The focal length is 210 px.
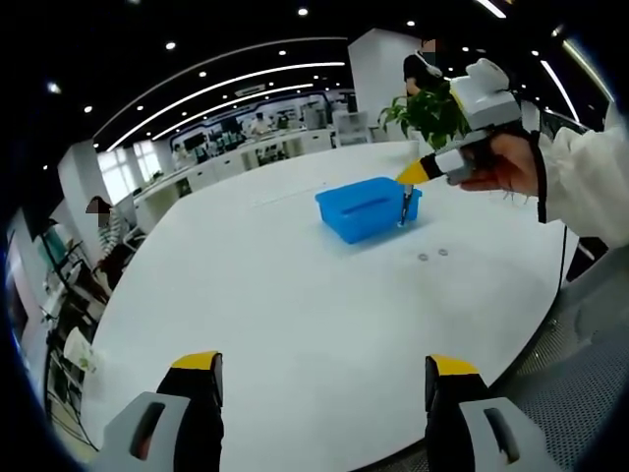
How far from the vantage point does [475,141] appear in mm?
142

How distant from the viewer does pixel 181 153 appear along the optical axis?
3.965 metres

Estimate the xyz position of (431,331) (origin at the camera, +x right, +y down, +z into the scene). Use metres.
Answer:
(0.112, 0.081, 0.189)

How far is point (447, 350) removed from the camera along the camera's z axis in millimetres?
167

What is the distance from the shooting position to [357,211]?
15.91 inches

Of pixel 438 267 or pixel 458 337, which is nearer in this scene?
pixel 458 337

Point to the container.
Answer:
[369,207]

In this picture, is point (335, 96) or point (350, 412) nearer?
point (350, 412)

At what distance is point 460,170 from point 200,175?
279.8 centimetres

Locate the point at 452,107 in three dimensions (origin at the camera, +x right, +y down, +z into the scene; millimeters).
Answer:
(401, -470, 441)

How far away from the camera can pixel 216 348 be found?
8.20 inches

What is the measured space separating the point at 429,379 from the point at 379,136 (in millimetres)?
3021

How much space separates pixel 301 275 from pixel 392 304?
131 mm

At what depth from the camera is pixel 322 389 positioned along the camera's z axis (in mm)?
163

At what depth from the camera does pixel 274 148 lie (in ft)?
13.229

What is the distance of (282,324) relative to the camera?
0.230 meters

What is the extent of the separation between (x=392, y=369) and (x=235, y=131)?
578.9cm

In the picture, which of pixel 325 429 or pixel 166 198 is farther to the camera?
pixel 166 198
